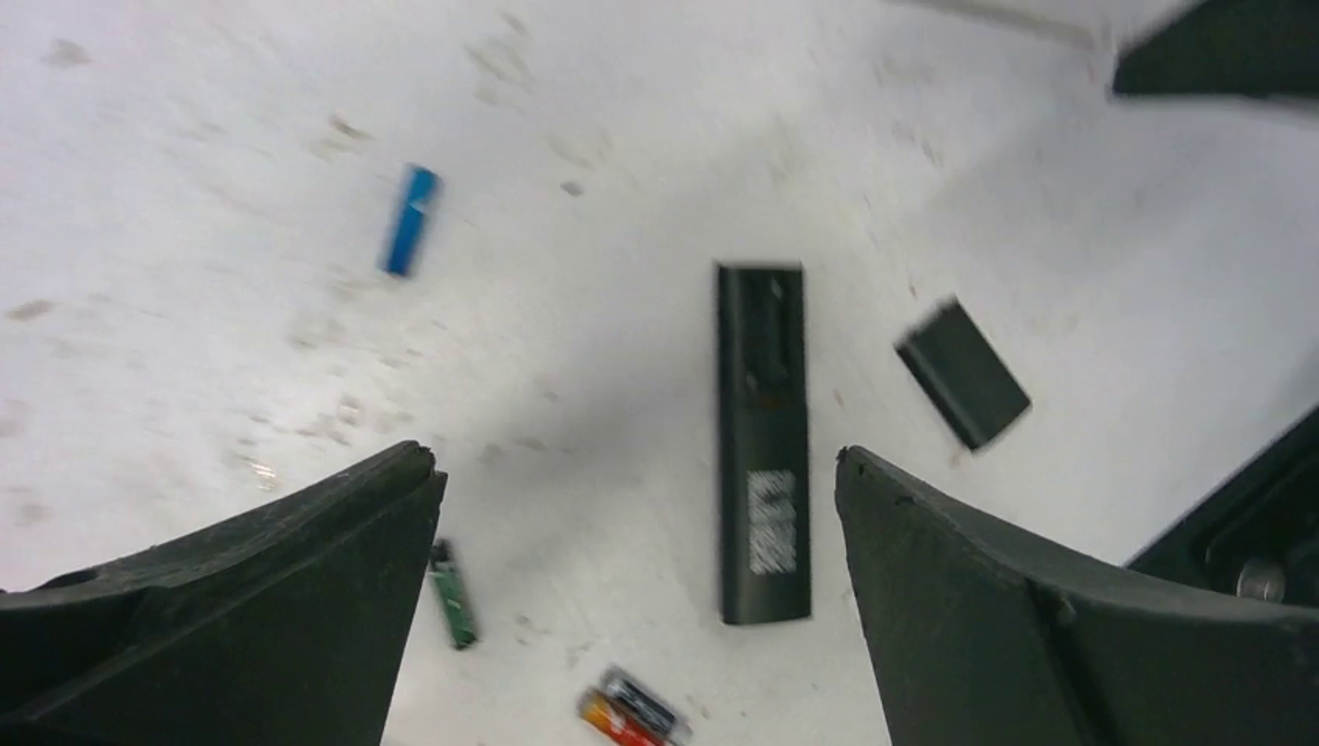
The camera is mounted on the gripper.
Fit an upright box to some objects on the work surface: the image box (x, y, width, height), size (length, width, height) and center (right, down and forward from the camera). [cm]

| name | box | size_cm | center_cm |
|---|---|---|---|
| long black rectangular box | [717, 266, 93, 359] | [14.5, 3.7, 1.6] | [4.2, 2.9, 28.4] |

